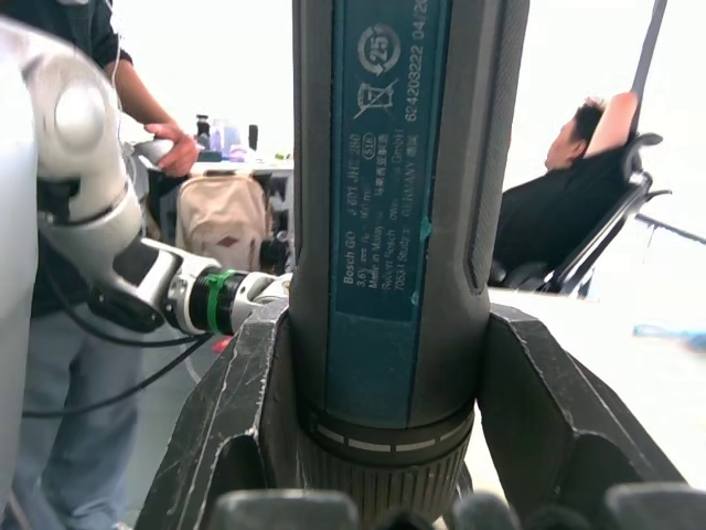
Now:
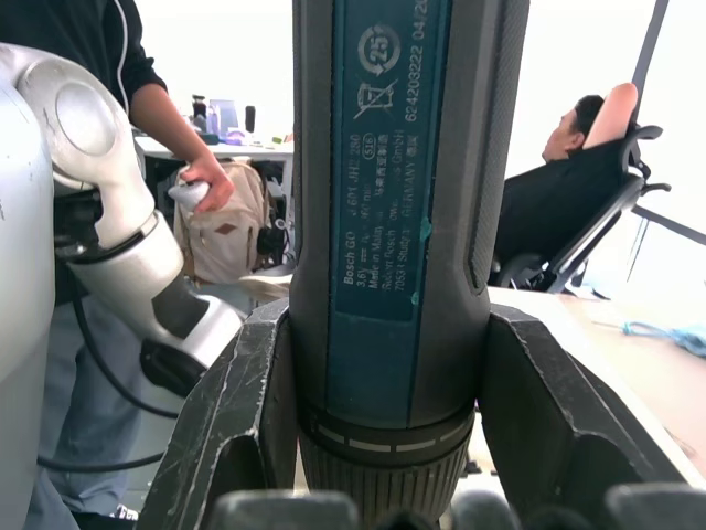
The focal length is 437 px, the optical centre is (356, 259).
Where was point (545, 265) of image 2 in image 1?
[551, 274]
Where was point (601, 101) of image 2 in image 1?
[601, 110]
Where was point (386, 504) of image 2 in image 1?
on the gripper
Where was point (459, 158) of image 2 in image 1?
on the gripper
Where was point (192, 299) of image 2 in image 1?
moved
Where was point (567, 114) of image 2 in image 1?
[567, 123]
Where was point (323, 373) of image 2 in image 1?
on the gripper
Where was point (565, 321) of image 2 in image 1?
[572, 323]
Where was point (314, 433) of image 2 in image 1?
on the gripper
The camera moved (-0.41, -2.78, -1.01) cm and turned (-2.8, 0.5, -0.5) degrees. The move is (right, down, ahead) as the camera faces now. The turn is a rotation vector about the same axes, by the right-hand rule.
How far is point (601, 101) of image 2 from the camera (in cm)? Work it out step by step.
In image 1: (601, 110)
Lens distortion: small
Without the rotation = (601, 110) rotated by (2.8, -0.5, 0.5) degrees = (602, 89)
Disparity in y = 89 - 101 = -12 px
Pixels from centre = 89 - 259 = -170 px
Depth = (focal length * move down - pixels from centre * move ahead) / disparity = (437 * (-2.78) - (-170) * (-1.01)) / (-12) = (-1214.86 - 171.7) / (-12) = -1386.56 / (-12) = 115.5 cm
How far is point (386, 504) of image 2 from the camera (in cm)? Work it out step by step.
In image 1: it moves with the camera, so can't triangulate
Depth ≈ 8.6 cm
